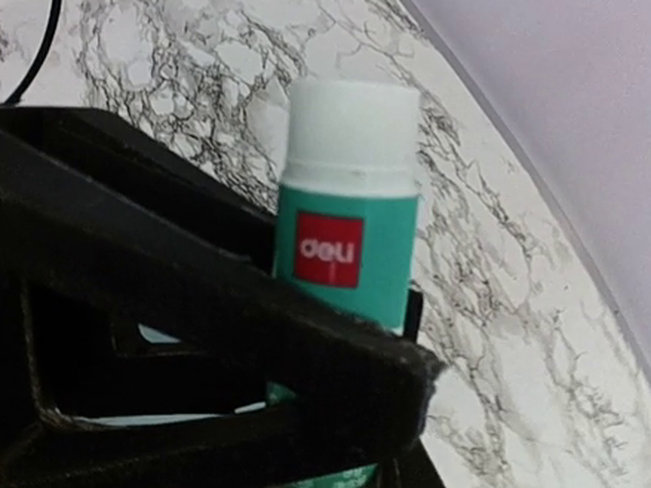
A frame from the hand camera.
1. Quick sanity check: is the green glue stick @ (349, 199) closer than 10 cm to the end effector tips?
yes
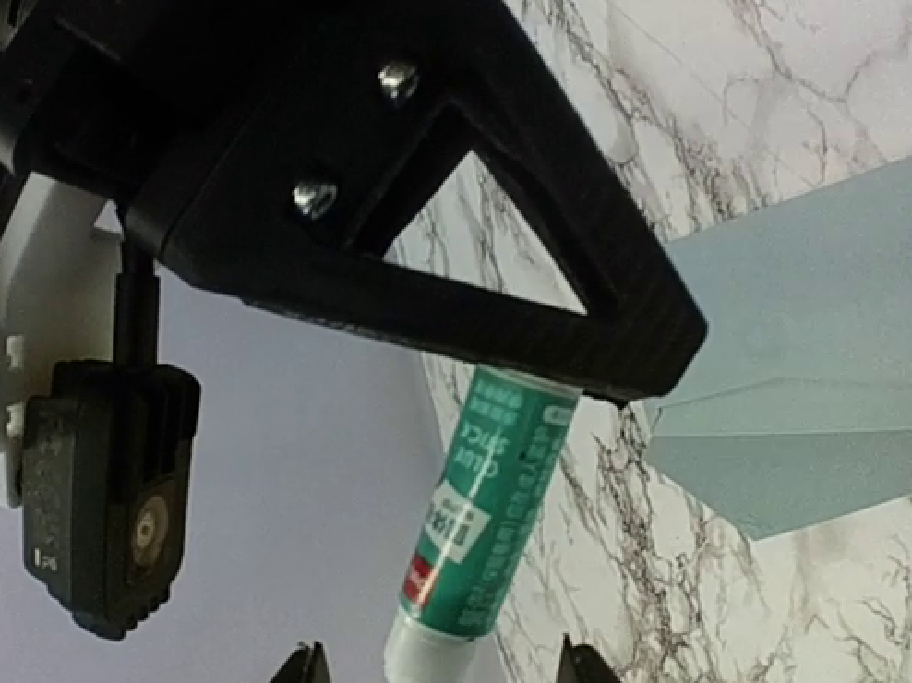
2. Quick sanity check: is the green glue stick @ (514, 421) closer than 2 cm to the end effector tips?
no
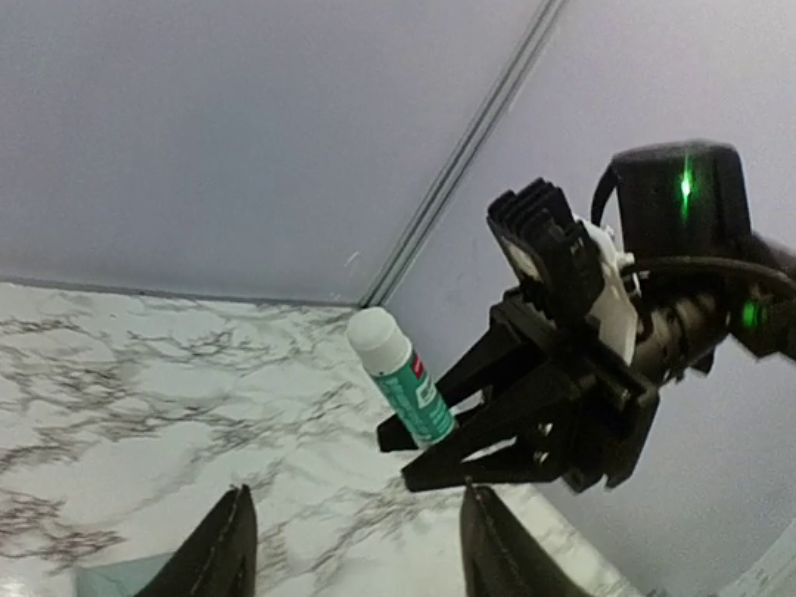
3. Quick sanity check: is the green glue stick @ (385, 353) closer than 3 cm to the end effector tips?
no
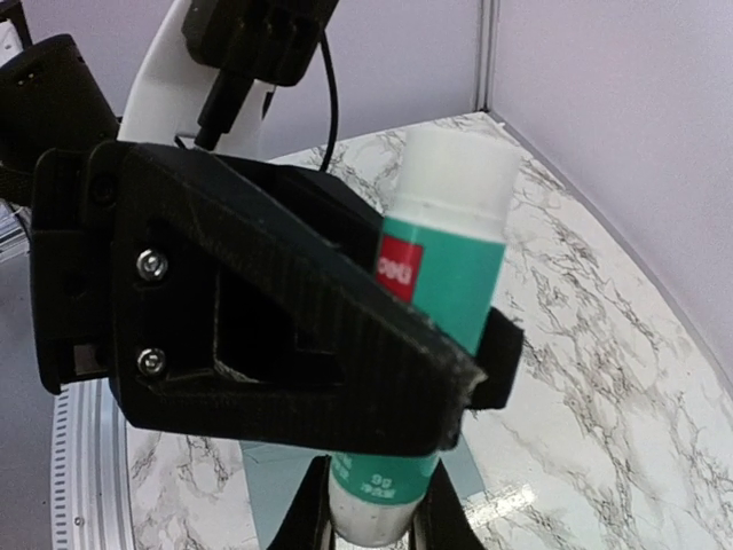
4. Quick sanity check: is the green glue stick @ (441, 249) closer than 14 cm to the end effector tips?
yes
